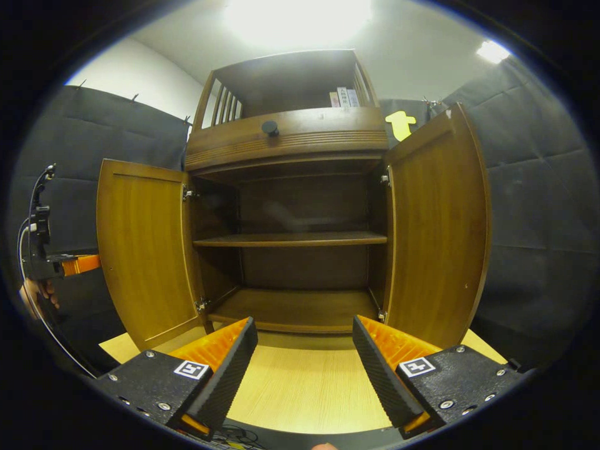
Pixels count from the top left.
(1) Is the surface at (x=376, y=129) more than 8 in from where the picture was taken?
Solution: yes
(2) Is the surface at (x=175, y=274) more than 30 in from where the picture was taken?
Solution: no
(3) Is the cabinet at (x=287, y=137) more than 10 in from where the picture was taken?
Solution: yes
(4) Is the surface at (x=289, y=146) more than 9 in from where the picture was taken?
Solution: yes
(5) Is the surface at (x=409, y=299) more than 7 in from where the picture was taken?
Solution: yes
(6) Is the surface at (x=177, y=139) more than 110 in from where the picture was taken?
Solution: no
